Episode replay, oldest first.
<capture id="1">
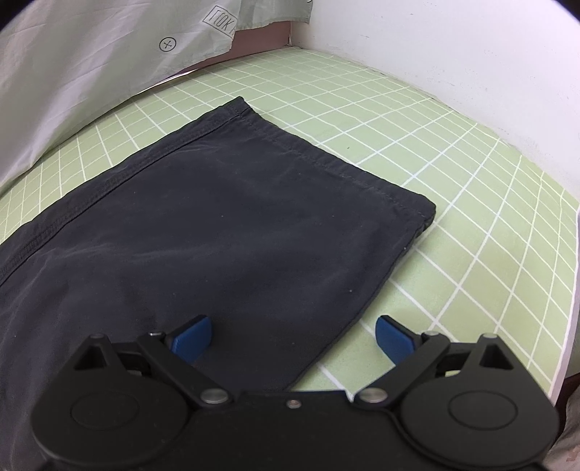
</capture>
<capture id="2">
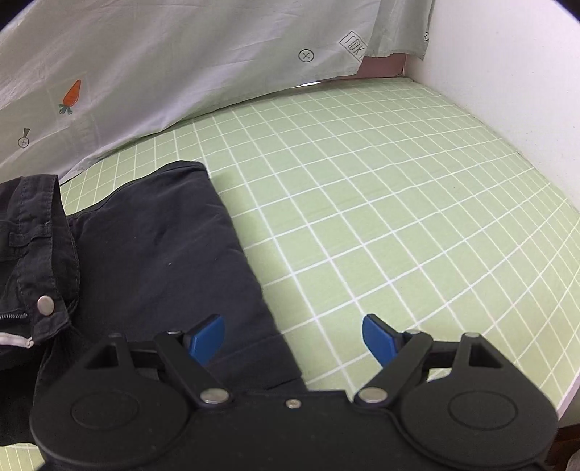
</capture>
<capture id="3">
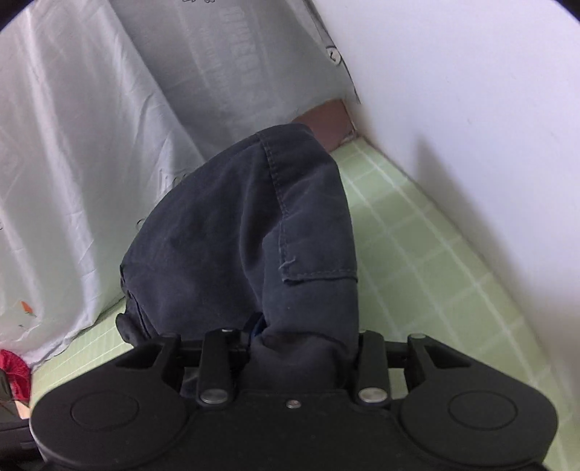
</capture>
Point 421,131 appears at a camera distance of twenty-two centimetres.
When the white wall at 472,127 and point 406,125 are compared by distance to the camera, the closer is the white wall at 472,127.
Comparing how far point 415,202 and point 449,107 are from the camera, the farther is point 415,202.
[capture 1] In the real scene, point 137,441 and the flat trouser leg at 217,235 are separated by sixteen centimetres, point to point.
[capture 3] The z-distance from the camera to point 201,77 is twenty-one centimetres.
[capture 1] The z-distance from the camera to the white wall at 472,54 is twenty-six centimetres.
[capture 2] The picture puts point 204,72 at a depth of thirty-six centimetres.
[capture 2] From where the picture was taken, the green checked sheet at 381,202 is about twenty-nine centimetres away.
